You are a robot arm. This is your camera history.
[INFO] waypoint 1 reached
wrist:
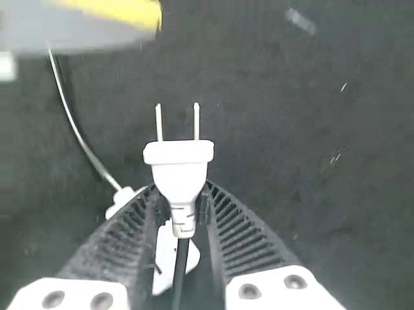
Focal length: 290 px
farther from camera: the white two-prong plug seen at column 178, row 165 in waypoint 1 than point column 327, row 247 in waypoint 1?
nope

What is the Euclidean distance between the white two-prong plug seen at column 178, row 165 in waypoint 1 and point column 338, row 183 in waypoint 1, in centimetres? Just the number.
13.2

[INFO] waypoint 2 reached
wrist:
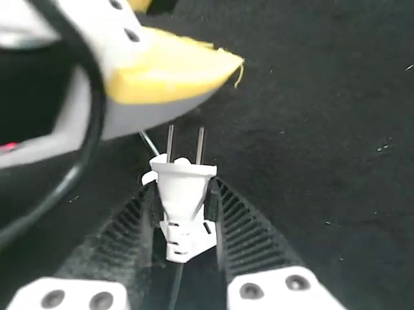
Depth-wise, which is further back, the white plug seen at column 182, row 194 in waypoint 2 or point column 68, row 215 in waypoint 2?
point column 68, row 215 in waypoint 2

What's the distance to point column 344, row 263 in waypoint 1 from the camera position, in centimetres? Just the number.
17.2

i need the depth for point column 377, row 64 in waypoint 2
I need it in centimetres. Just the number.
20.3

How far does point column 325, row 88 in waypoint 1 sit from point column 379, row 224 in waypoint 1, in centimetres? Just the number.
10.4

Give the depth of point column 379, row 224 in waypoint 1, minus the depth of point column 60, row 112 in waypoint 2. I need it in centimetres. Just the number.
12.0

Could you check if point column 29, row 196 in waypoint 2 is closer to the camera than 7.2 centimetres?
nope

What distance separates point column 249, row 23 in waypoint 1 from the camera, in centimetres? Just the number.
24.9

